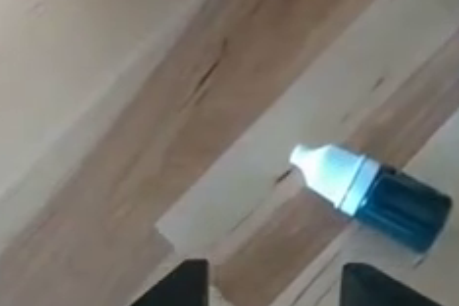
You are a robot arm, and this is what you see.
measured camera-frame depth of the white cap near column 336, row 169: 189 mm
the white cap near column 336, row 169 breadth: 15 mm
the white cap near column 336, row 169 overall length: 26 mm
